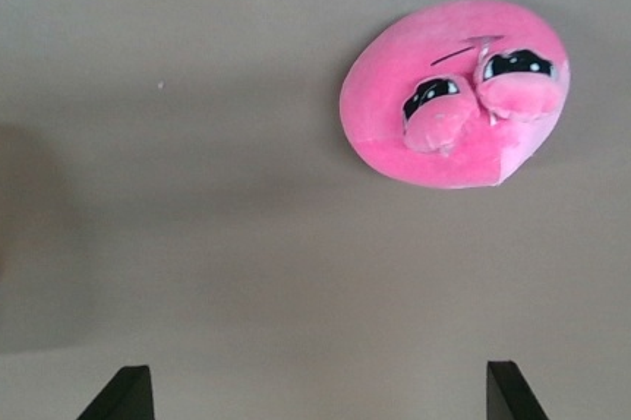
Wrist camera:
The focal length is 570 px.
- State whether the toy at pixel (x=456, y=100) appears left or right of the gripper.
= right
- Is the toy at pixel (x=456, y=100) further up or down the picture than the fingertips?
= up
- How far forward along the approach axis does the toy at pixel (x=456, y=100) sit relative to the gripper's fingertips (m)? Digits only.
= 0.208
